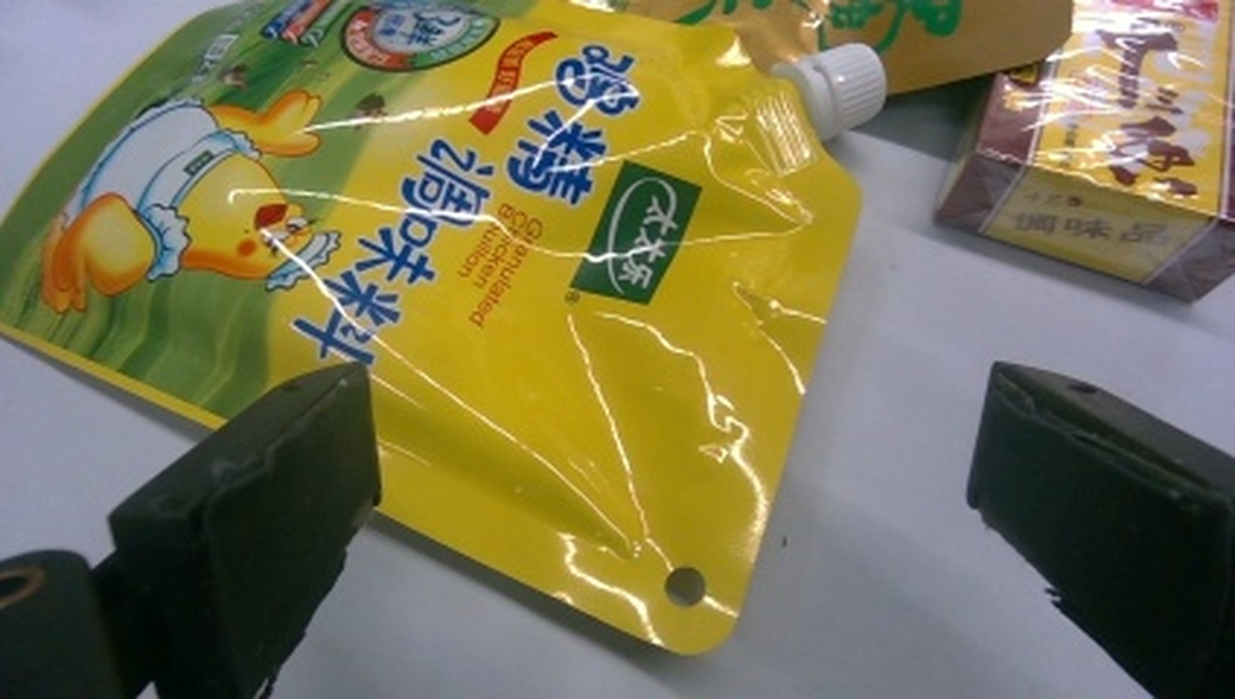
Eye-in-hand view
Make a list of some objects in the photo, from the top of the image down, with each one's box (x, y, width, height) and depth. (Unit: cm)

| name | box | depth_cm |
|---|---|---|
| brown yellow box | [938, 0, 297, 300] | 13.7 |
| yellow seasoning pouch | [0, 3, 859, 649] | 14.0 |

